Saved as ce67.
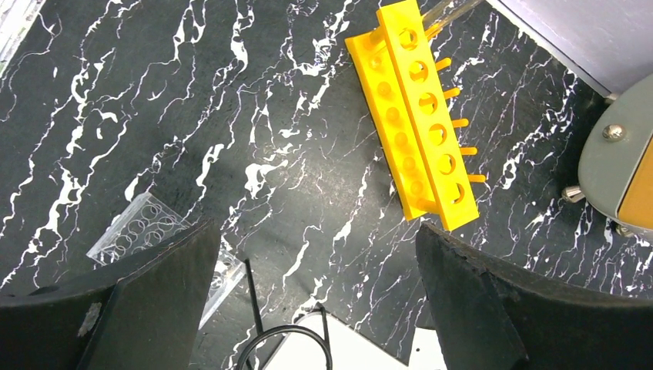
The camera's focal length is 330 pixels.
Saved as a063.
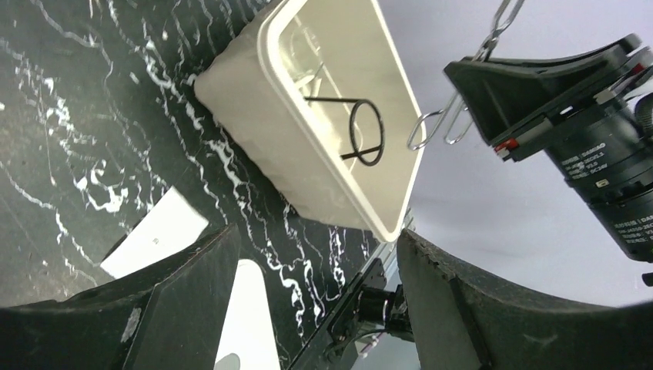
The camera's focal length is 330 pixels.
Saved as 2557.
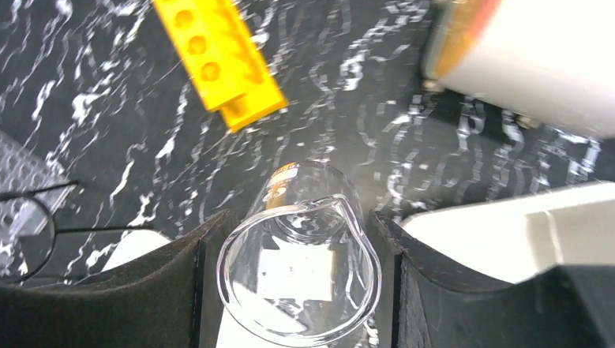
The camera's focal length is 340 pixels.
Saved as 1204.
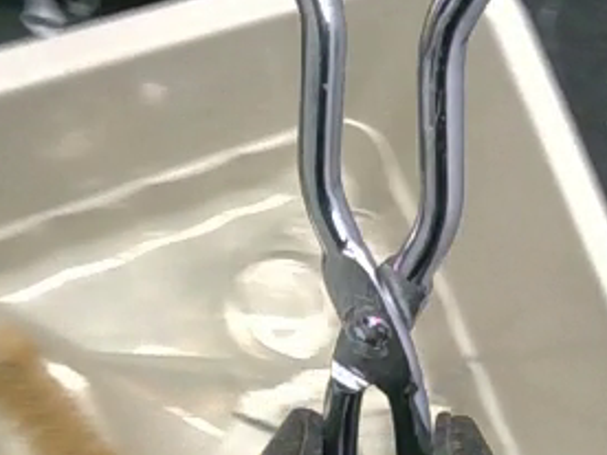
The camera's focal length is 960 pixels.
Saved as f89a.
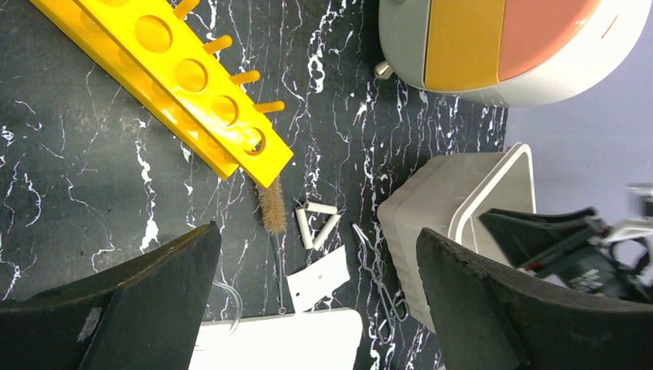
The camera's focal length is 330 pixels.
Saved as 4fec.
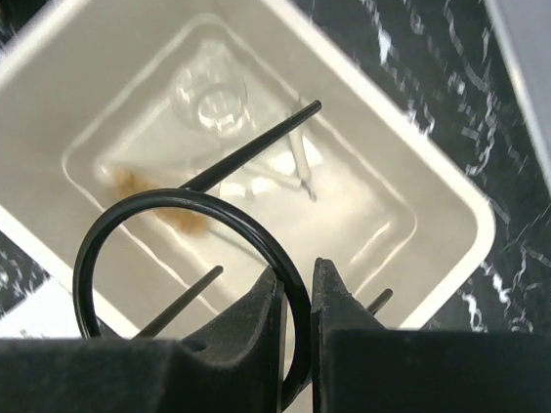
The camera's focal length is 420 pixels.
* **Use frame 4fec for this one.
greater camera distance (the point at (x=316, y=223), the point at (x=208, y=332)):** the point at (x=316, y=223)
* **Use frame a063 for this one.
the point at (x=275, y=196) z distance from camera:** 45.6 cm
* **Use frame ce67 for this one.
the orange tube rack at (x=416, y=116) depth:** 32.2 cm
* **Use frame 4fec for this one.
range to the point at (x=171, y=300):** 33.7 cm
